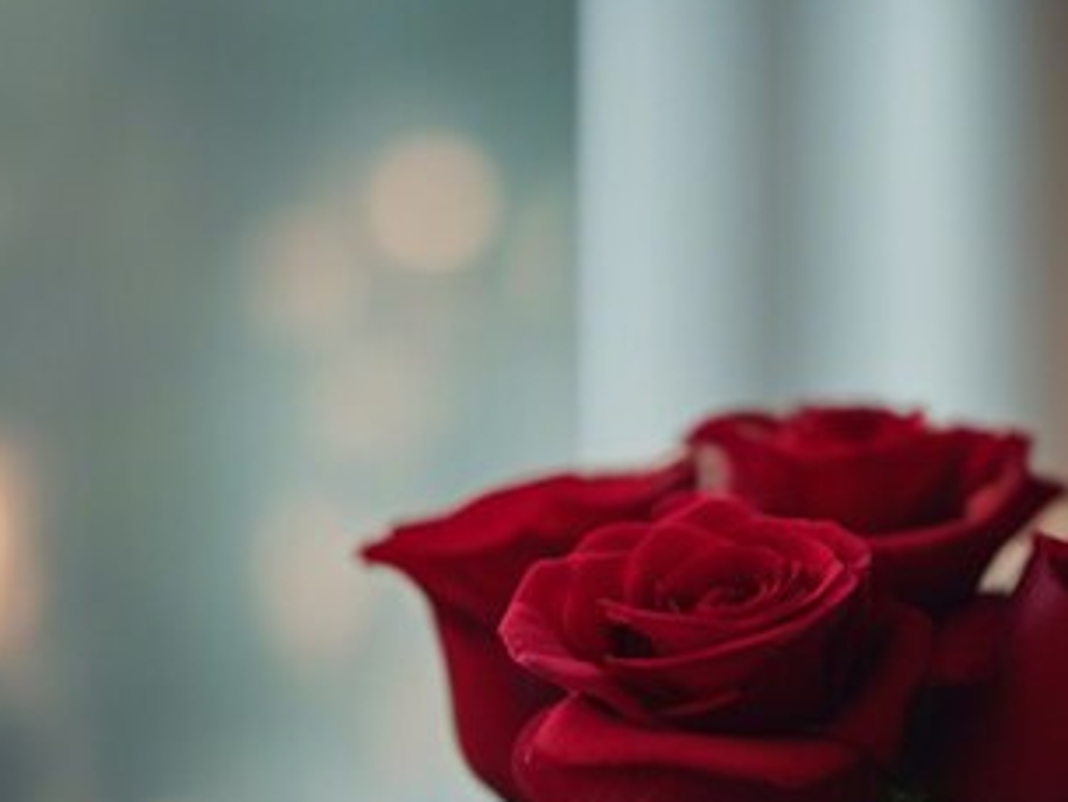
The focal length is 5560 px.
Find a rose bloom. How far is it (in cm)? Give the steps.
Location: (716, 688)
Endpoints: (519, 667), (922, 677)
Apparent size = √((922 - 519)² + (677 - 667)²) = 403 px
Actual size ≈ 6.4 cm
Depth = focal length × actual size / apparent size = 5560 × 6.4 / 403 = 88.3 cm
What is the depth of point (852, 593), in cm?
88.1
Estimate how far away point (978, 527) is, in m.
0.92
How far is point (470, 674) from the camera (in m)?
0.94
